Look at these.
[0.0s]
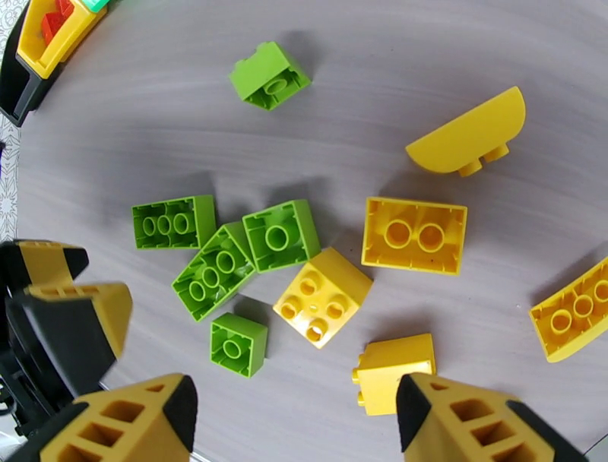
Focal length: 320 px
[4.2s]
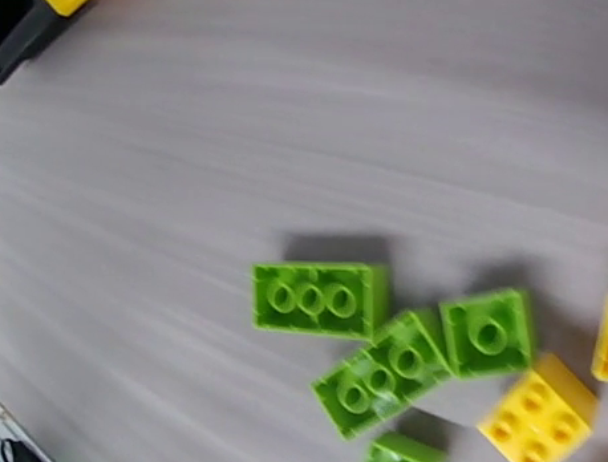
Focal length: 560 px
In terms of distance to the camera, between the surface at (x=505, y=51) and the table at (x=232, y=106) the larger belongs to the table at (x=232, y=106).
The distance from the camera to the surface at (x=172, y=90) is 13 inches.
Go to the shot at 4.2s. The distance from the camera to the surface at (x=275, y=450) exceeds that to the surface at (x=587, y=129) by 3 inches.
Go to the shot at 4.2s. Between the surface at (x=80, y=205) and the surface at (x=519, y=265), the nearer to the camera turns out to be the surface at (x=519, y=265).
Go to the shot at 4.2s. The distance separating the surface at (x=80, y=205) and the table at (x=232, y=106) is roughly 6 inches.
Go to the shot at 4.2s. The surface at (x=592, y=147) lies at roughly 8 inches from the camera.
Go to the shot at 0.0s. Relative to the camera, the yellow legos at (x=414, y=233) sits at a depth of 6 inches.
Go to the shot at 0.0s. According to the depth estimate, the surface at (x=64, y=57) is 10 inches from the camera.
